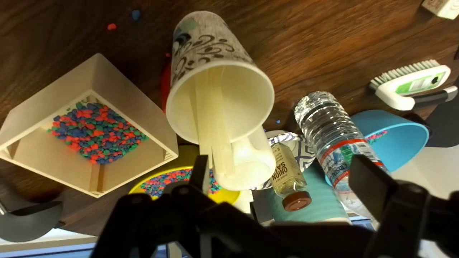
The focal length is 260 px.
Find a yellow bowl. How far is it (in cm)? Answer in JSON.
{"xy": [188, 151], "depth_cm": 38.2}
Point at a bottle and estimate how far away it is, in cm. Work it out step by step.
Location: (287, 178)
Edge pixels: (271, 146), (301, 208)
Apparent span = sqrt((301 - 271)^2 + (208 - 146)^2) = 69 px
Actual span: about 10.6 cm
Depth = focal length * actual span / apparent span = 260 * 10.6 / 69 = 39.9 cm
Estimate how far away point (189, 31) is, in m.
0.239
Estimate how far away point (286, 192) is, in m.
0.400
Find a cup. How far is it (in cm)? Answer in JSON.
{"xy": [208, 48], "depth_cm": 20.2}
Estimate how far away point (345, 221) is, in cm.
44.9
